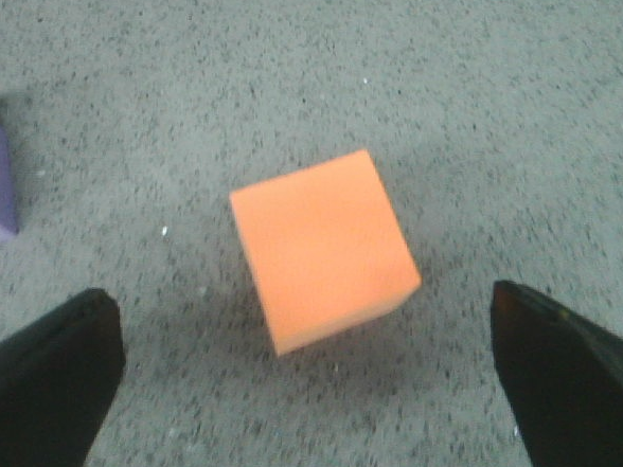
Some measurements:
In this picture, how far from the camera is the spot at pixel (x=200, y=233)? In centimeters, please. Leave out the unit.
25.9
Estimate the camera's range to the spot at pixel (x=137, y=441). In centimeters, please. Leave out the unit.
23.1
The spot at pixel (x=386, y=76) or the spot at pixel (x=84, y=455), farther from camera?
spot at pixel (x=386, y=76)
Please compute the straight-line distance between the spot at pixel (x=137, y=441) and the spot at pixel (x=476, y=383). In centimeters, please. Leave out the unit.
15.3
